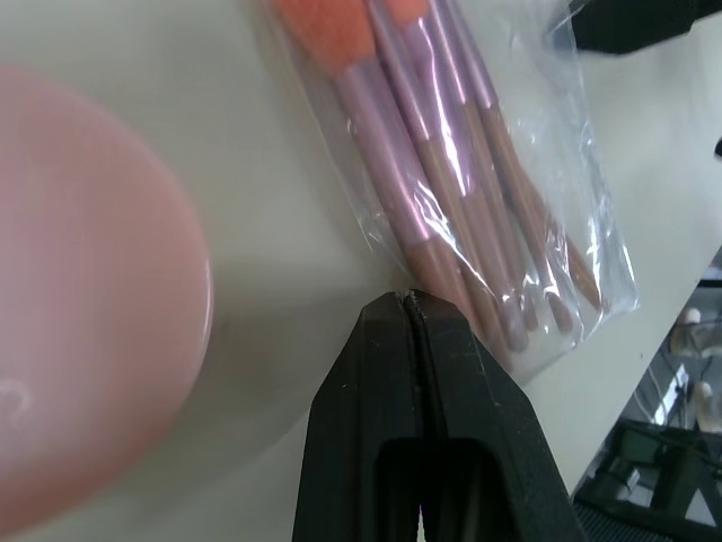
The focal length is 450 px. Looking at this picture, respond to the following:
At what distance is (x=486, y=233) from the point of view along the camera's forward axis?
107mm

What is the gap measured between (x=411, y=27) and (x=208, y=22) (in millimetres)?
42

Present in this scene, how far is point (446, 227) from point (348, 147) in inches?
1.11

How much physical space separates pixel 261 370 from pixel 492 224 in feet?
0.212

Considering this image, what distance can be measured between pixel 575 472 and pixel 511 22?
138mm

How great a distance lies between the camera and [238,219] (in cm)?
8.2

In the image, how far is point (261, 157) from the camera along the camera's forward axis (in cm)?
8.5

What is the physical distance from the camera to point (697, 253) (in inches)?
8.23

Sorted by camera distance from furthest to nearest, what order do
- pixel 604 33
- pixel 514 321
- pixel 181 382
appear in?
pixel 604 33 > pixel 514 321 > pixel 181 382

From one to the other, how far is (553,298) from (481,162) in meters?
0.046

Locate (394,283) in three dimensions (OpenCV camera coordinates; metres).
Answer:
(0.008, 0.003, 0.098)

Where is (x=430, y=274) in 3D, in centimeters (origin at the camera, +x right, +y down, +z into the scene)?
(1.6, 0.1, 9.8)

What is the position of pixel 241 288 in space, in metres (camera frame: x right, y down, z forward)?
(-0.021, 0.004, 0.081)

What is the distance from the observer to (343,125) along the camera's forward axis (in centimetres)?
9.1

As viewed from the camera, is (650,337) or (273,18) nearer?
(273,18)

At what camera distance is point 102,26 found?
0.233 feet

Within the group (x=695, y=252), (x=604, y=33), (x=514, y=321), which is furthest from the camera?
(x=695, y=252)

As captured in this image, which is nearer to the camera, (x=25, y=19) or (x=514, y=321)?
(x=25, y=19)

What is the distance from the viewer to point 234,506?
0.257 feet

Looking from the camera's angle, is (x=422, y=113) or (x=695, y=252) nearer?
(x=422, y=113)

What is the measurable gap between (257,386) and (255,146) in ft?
0.148

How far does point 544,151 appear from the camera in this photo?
133 mm

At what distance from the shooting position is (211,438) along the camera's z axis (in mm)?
76
